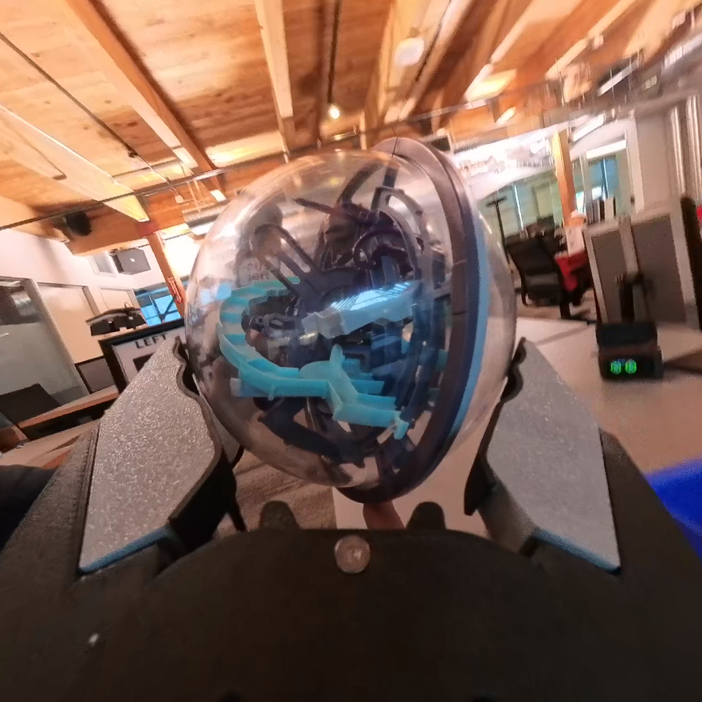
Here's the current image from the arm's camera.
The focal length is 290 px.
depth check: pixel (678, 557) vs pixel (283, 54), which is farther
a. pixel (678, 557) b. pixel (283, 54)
b. pixel (283, 54)
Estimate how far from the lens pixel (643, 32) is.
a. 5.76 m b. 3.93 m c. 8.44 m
b. 3.93 m
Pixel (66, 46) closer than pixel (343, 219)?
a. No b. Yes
a. No
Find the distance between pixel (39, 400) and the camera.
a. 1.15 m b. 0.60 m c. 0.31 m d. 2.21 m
d. 2.21 m
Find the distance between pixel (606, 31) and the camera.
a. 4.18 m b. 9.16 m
a. 4.18 m
